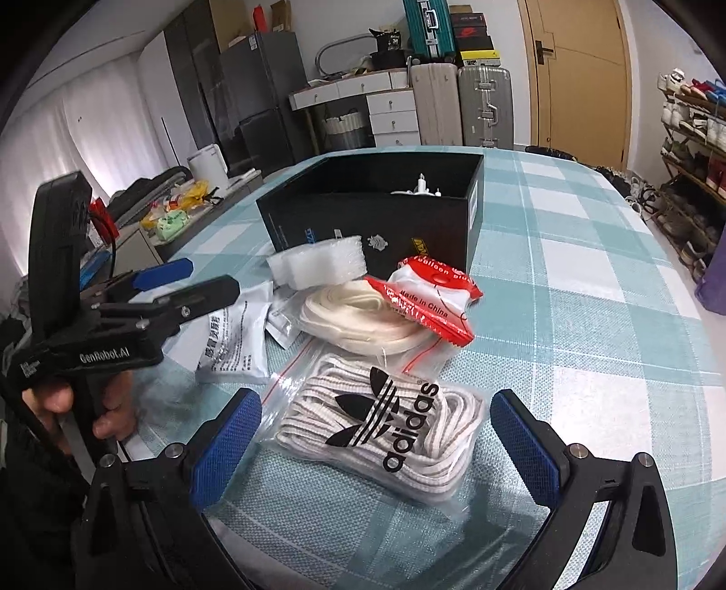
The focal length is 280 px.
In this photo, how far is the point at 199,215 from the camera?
31.73 inches

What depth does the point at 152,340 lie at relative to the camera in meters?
0.089

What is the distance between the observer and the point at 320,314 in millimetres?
162

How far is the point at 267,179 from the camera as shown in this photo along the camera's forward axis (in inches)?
59.59

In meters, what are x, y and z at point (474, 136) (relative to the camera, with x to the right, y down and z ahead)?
(0.659, -1.193, 1.505)

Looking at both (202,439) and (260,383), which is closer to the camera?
(202,439)

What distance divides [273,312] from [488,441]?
0.165 metres

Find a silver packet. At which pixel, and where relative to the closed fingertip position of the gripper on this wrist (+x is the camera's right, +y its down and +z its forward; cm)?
(232, 345), offset (-10.7, -1.4, 5.5)

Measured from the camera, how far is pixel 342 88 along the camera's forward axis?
4.950 feet

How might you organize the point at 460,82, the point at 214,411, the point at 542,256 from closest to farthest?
the point at 214,411 → the point at 542,256 → the point at 460,82

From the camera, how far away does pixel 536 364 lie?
0.146 meters

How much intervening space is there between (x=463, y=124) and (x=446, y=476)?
2.015 metres

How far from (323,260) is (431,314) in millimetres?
67

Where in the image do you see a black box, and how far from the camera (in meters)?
[377,218], 0.181 meters

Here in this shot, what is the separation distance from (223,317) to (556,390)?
0.778 feet

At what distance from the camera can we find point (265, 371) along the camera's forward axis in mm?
168

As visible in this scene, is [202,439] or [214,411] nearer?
[202,439]

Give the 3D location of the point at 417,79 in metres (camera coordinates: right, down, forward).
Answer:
(0.267, -1.541, 1.330)

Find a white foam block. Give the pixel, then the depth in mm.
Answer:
[318, 261], 155 mm

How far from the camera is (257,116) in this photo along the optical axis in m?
1.809
